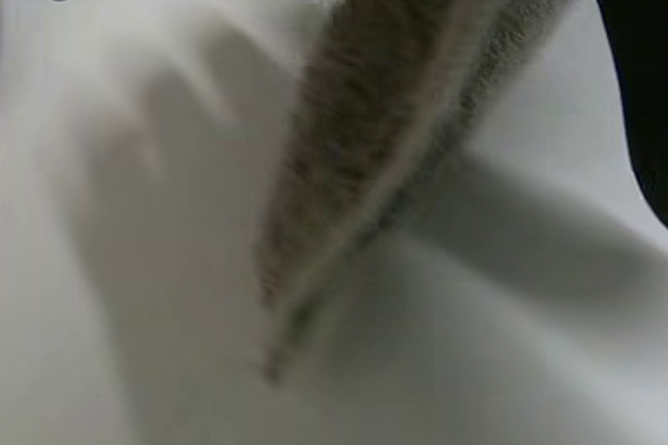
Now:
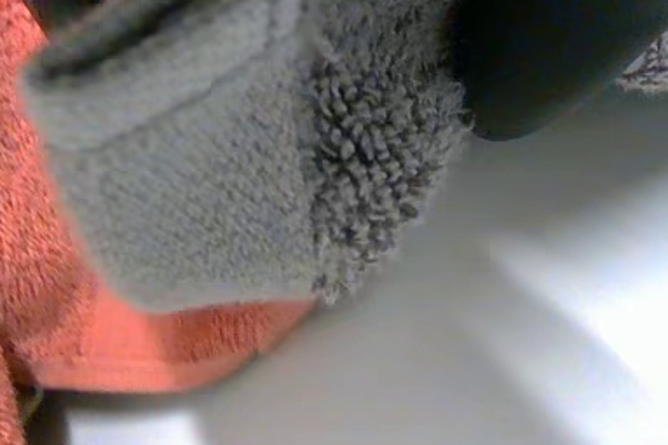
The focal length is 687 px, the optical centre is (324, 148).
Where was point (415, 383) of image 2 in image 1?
[14, 183]
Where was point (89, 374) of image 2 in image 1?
out of view
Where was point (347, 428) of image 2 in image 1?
out of view
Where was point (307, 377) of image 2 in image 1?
out of view
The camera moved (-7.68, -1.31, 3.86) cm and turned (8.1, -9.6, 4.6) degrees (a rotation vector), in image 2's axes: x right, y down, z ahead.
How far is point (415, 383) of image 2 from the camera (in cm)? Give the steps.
In image 1: (14, 183)
Lens distortion: small
Without the rotation = (14, 183) rotated by (-8.1, 9.6, -4.6) degrees = (147, 296)
Parallax in x = 147 - 415 = -268 px
Pixels from centre = 147 - 324 = -177 px
Depth = (focal length * move right - pixels from centre * move ahead) / parallax = (687 * (-7.68) - (-177) * 3.86) / (-268) = (-5276.16 - (-683.22)) / (-268) = -4592.94 / (-268) = 17.1 cm
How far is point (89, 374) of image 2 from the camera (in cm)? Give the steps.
In image 1: out of view, so can't triangulate
Depth by eye ~ 19.4 cm
